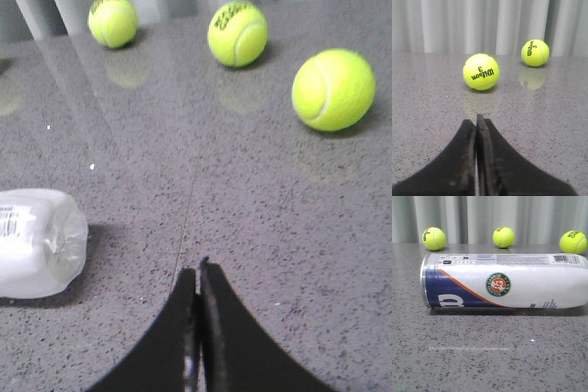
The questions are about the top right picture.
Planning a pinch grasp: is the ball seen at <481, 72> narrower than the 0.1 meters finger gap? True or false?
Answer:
true
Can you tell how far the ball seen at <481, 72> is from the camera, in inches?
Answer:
14.3
